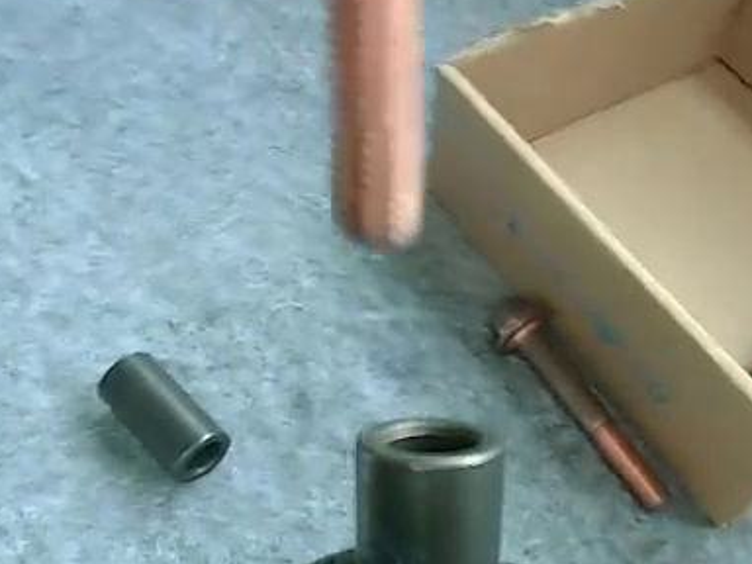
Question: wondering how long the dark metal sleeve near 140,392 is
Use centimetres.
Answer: 3.7cm

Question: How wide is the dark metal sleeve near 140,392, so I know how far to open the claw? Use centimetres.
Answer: 1.7cm

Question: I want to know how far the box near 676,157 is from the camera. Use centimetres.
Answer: 32.8cm

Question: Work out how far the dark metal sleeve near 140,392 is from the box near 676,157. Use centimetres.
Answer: 20.8cm

